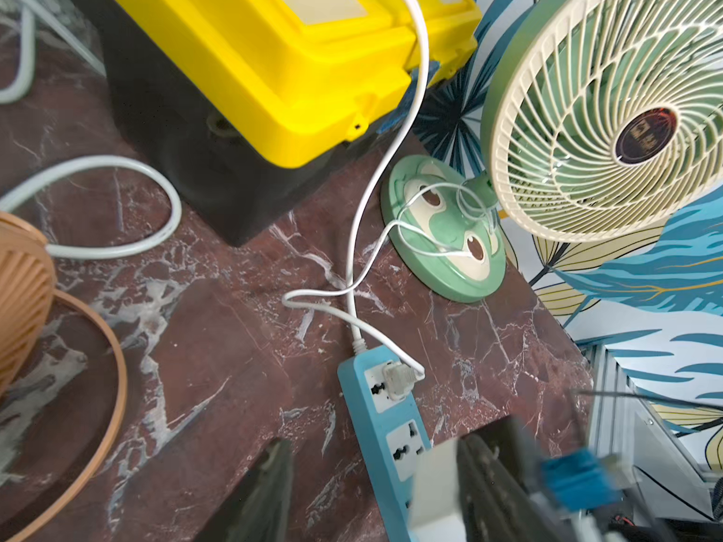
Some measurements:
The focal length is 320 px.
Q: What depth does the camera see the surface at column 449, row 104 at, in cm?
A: Approximately 53.5 cm.
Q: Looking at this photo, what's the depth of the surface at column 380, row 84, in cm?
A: Approximately 22.0 cm.
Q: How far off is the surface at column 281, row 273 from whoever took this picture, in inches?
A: Approximately 11.9 in.
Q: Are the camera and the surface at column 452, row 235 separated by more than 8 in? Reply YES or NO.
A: YES.
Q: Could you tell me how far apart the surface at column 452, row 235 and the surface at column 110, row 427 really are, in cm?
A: Approximately 37.0 cm.
